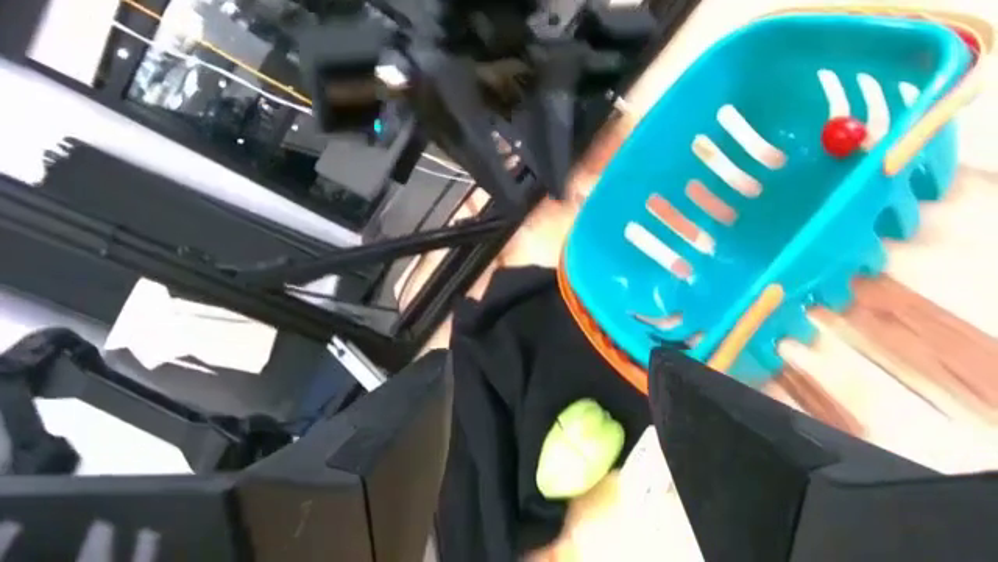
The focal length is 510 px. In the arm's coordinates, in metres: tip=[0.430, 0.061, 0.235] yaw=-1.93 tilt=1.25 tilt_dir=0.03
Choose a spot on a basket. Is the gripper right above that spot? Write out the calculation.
Basket: at (733, 224)
Spot straight below the gripper: (927, 553)
Gap right in the picture ≈ -0.019 m
Gap up in the picture ≈ 0.226 m
Picture right, in the arm's axes = (cos(yaw), sin(yaw)) = (cos(-1.93), sin(-1.93)) = (-0.352, -0.936)
Picture up, in the arm's axes = (-sin(yaw), cos(yaw)) = (0.936, -0.352)
Move = gap right × picture right + gap up × picture up = -0.019 × (-0.352, -0.936) + 0.226 × (0.936, -0.352) = (0.218, -0.062) m
New position = tip + move = (0.430, 0.061) + (0.218, -0.062) = (0.648, -0.001) m
Length of the move = √(0.218² + (-0.062)²) = 0.227 m
Lined up (within 0.02 m)? 0.227 ≥ 0.02, so no
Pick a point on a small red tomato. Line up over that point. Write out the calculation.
Small red tomato: at (844, 133)
Spot straight below the gripper: (927, 553)
Gap right in the picture ≈ 0.070 m, ignoring height (the point only appears left of the landing spot because of the viewpoint)
Gap up in the picture ≈ 0.228 m
Picture right, in the arm's axes = (cos(yaw), sin(yaw)) = (cos(-1.93), sin(-1.93)) = (-0.352, -0.936)
Picture up, in the arm's axes = (-sin(yaw), cos(yaw)) = (0.936, -0.352)
Move = gap right × picture right + gap up × picture up = 0.070 × (-0.352, -0.936) + 0.228 × (0.936, -0.352) = (0.189, -0.146) m
New position = tip + move = (0.430, 0.061) + (0.189, -0.146) = (0.619, -0.085) m
Length of the move = √(0.189² + (-0.146)²) = 0.239 m
Lined up before the move (within 0.02 m)? 0.239 ≥ 0.02, so no
